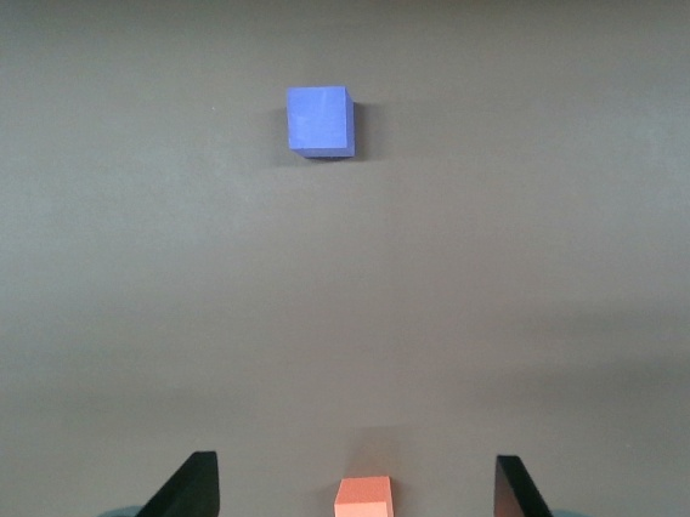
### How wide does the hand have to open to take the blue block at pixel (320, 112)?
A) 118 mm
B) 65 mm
B)

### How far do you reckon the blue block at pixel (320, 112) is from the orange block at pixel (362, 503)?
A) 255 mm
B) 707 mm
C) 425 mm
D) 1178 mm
C)

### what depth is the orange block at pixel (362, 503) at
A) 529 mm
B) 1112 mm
A)

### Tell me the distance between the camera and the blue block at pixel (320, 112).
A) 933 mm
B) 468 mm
B)

